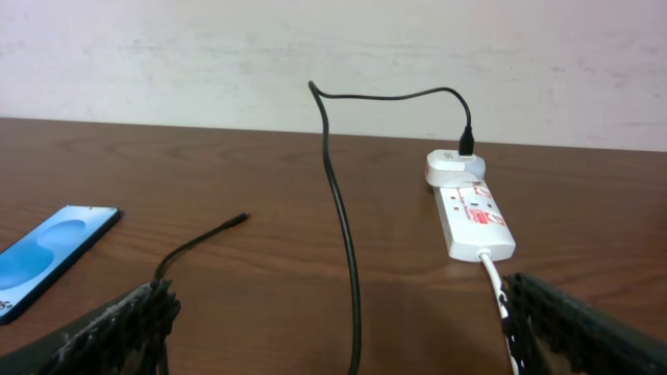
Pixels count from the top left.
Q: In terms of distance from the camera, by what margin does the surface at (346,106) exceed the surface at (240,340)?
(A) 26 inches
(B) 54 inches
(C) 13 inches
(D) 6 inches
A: (C)
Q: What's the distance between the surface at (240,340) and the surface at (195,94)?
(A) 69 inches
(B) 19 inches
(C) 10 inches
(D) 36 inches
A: (B)
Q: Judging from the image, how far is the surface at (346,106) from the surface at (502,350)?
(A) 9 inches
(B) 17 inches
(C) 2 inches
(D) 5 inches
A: (B)
